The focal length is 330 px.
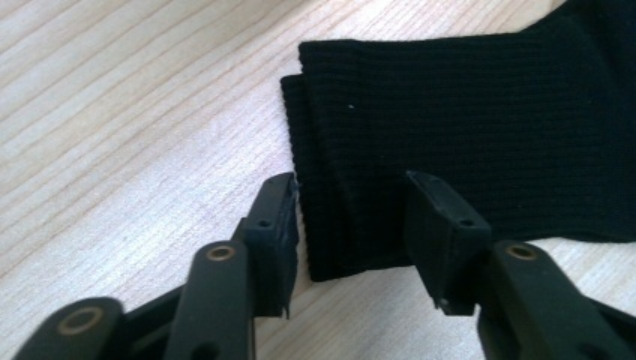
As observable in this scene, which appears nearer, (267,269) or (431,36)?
(267,269)

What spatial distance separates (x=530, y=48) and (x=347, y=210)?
102 mm

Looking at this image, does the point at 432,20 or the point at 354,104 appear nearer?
the point at 354,104

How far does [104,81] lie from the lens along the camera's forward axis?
0.380ft

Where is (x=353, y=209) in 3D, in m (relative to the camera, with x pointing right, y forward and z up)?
(0.010, 0.096, -0.009)

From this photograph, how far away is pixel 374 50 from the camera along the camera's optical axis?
12.4 cm

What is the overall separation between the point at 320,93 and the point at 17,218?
109mm

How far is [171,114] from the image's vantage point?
116mm

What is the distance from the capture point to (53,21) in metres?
0.117

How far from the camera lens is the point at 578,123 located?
0.126m

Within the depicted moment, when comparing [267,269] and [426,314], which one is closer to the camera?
[267,269]

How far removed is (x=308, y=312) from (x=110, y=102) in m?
0.102

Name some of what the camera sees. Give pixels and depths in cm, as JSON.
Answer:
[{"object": "sock", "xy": [464, 113], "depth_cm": 12.3}]

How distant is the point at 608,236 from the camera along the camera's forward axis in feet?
0.391

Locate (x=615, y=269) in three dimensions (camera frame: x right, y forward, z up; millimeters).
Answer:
(111, 120, -33)

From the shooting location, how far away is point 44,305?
10.5 cm

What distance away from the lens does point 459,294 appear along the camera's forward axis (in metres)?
0.073

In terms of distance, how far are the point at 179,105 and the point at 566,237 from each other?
150 mm
